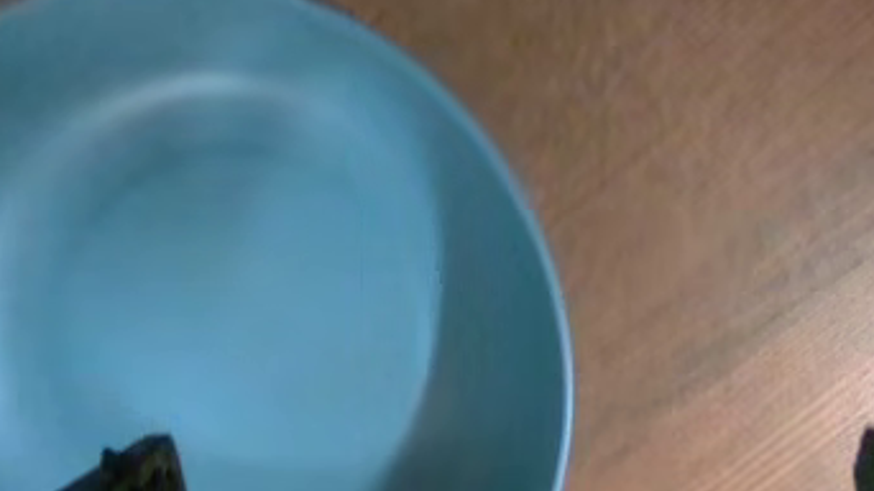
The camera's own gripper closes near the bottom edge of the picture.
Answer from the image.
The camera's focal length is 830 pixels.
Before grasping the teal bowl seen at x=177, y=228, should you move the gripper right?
no

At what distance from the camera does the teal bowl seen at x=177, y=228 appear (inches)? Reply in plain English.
Roughly 10.0 in from the viewpoint.

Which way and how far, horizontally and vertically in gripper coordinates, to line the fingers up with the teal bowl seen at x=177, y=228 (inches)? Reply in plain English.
The gripper should go 3.9 in left and 1.9 in down.

